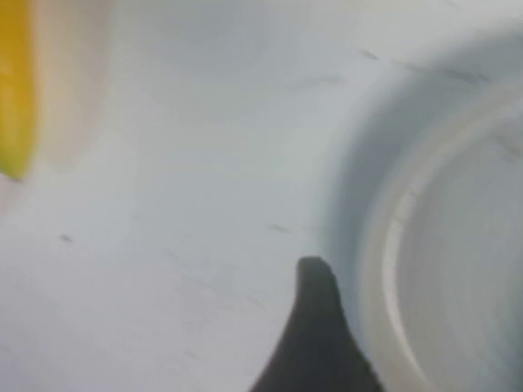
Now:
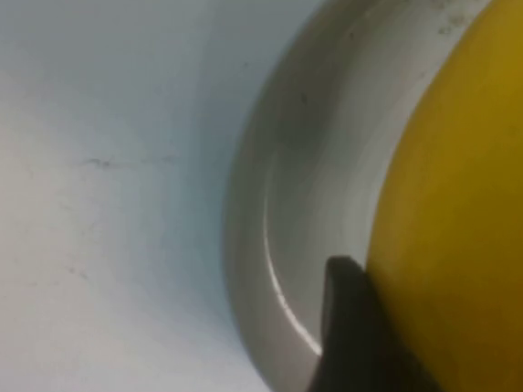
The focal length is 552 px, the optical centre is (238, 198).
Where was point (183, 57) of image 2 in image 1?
[352, 165]
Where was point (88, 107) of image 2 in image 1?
[287, 192]
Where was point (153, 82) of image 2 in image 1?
[331, 180]
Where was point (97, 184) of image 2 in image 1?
[284, 242]
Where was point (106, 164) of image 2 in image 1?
[292, 230]
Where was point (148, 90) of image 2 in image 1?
[326, 184]
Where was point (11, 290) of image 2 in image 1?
[216, 310]
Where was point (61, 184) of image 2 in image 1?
[261, 240]
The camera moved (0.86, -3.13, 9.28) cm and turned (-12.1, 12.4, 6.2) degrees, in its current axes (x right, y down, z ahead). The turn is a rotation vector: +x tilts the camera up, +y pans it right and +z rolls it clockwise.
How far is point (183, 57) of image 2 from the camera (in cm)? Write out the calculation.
Match in image 1: (352, 165)
Lens distortion: small
Without the rotation = (352, 165) rotated by (12.1, -12.4, -6.2) degrees = (222, 40)
Parallax in x = 222 - 183 = 39 px
Pixels from centre = 222 - 238 = -16 px
Depth = (focal length * move right - pixels from centre * move ahead) / parallax = (552 * 0.86 - (-16) * 9.28) / 39 = (474.72 - (-148.48)) / 39 = 623.2 / 39 = 16.0 cm
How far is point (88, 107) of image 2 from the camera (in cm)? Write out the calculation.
Match in image 1: (287, 192)
Lens distortion: small
Without the rotation = (287, 192) rotated by (12.1, -12.4, -6.2) degrees = (159, 74)
Parallax in x = 159 - 88 = 71 px
Pixels from centre = 159 - 238 = -79 px
Depth = (focal length * move right - pixels from centre * move ahead) / parallax = (552 * 0.86 - (-79) * 9.28) / 71 = (474.72 - (-733.12)) / 71 = 1207.84 / 71 = 17.0 cm
